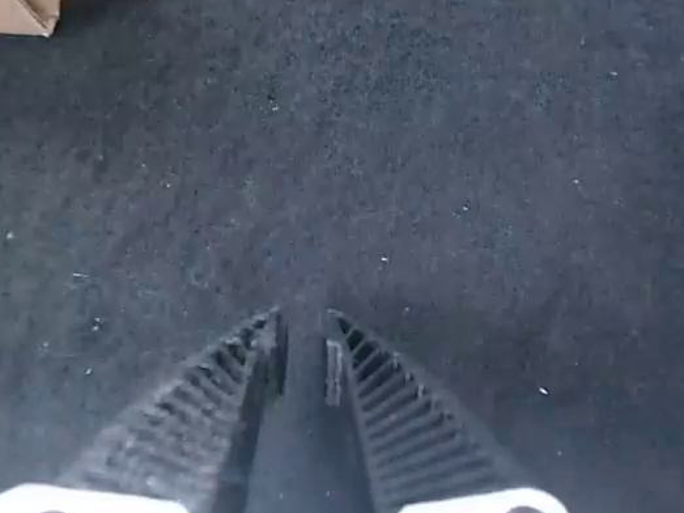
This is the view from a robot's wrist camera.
[request] Range to pixel x=604, y=381? Report lengths in metres. Digits only.
[reply] 0.156
[request] What's the distance between pixel x=611, y=79 and pixel x=190, y=322? Report lengths in metres. Digits only.
[reply] 0.134
[request] If I drew a straight line from pixel x=670, y=249 to pixel x=568, y=272, how long would it be? Report lengths in metres. Digits only.
[reply] 0.028
[request] I need to know: is pixel x=670, y=249 over 0.096 meters from the camera?
[reply] yes
[request] How far is pixel x=190, y=322 from me, looking through this camera? Report lengths in metres. Digits only.
[reply] 0.159
[request] Camera-to-pixel x=611, y=79 range? Report lengths in metres. Digits only.
[reply] 0.165
